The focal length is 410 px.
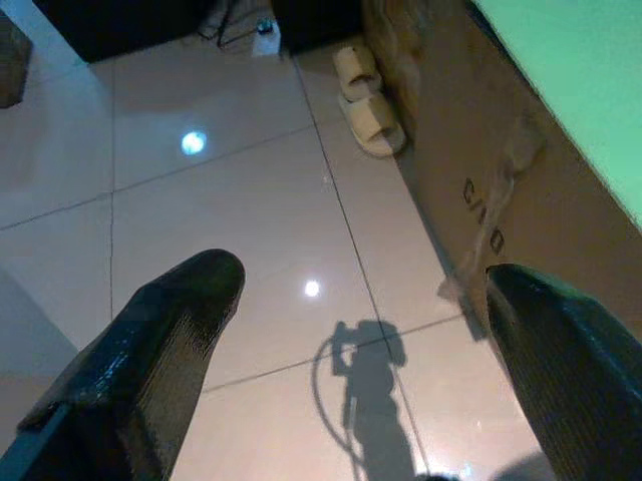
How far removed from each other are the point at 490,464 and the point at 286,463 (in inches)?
12.89

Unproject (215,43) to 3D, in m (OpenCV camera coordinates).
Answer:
(-0.308, -0.559, 1.131)

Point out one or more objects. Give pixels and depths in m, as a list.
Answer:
- cardboard box [471,200]: 0.557 m

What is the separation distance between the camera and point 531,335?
80 mm

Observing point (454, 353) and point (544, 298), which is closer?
point (544, 298)

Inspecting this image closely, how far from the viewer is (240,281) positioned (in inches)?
4.09

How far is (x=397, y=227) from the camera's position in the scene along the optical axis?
83.7 centimetres

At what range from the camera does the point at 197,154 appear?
0.970 metres

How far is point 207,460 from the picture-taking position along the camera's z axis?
0.698 meters

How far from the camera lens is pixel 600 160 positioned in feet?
0.710

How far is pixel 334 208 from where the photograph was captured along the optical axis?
870mm

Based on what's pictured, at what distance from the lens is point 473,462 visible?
0.649m

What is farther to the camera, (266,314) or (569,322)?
(266,314)

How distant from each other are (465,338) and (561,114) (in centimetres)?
56.7

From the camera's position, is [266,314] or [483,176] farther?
[266,314]

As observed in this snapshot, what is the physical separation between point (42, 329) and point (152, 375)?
965mm

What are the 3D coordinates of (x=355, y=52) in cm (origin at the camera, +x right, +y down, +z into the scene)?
(7.1, -45.2, 96.2)

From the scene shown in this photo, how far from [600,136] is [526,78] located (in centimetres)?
5.8
